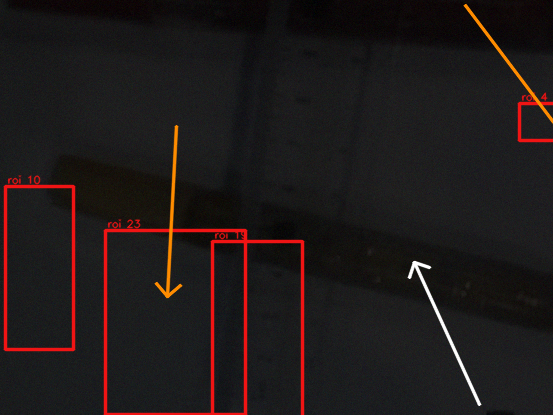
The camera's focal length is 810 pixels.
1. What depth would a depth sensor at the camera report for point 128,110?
20.3 cm
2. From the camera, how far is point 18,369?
21.2 cm
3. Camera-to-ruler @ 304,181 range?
20.0 cm
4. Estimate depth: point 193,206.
19.4 cm
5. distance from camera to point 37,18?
20.2 cm
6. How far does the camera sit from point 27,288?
21.0 cm
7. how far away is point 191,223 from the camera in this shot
19.4 cm
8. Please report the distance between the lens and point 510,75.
19.4 cm
